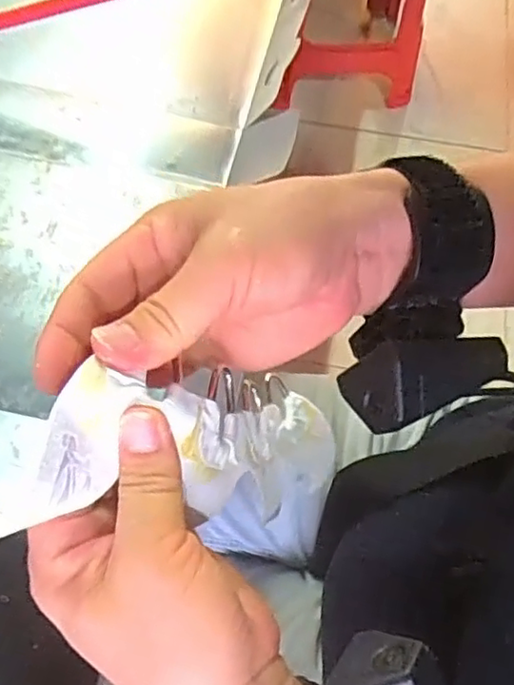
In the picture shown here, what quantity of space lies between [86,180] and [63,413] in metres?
0.238

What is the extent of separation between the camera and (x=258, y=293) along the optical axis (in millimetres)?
214

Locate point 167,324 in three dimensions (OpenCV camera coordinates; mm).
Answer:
(-30, -5, 212)

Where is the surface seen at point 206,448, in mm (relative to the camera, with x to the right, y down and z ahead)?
(-18, 39, 226)

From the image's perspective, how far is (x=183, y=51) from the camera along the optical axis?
461 mm

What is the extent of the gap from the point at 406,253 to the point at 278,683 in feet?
0.514

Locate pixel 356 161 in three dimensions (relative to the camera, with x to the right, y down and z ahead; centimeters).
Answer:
(22.3, -40.1, 152.5)

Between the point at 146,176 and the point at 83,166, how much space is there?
0.039m

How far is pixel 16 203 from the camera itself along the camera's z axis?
1.259 ft

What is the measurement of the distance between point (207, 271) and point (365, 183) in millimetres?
66

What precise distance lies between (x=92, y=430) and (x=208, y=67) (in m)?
0.340

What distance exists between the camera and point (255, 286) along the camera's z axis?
0.698ft

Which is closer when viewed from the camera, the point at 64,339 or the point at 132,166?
the point at 64,339

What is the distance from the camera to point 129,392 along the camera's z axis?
0.207 m

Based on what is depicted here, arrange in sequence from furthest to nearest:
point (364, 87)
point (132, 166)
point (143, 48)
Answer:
point (364, 87) → point (143, 48) → point (132, 166)

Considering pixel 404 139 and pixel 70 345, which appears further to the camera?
pixel 404 139

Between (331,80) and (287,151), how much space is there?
1199 mm

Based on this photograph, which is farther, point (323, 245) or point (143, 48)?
point (143, 48)

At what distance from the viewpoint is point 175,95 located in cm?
44.1

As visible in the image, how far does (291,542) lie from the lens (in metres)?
0.447

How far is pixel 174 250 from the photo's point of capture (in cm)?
22.9

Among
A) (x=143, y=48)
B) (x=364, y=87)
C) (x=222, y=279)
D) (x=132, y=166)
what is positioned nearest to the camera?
(x=222, y=279)

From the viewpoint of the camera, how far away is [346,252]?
22.6cm
